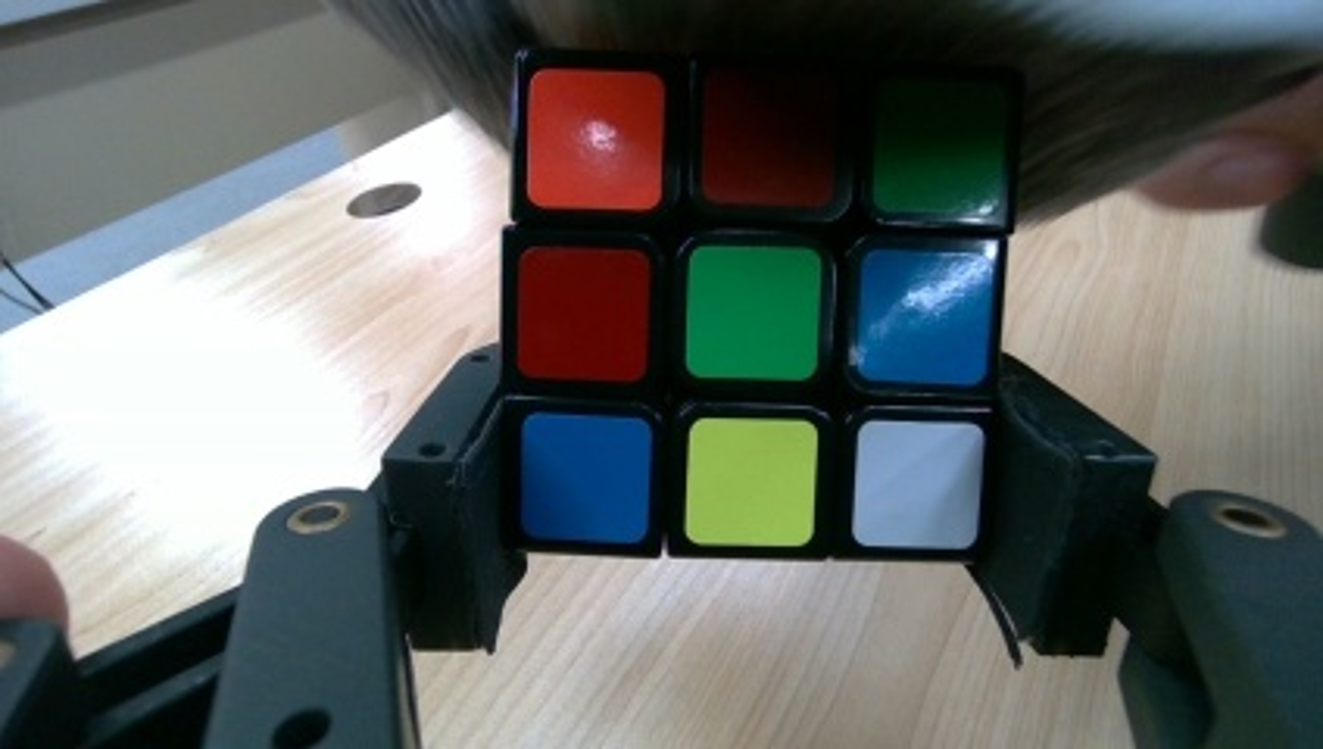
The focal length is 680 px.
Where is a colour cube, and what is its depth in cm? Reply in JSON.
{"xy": [766, 210], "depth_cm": 8.0}
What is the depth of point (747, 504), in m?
0.085
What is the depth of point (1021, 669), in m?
0.173
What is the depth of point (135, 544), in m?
0.241
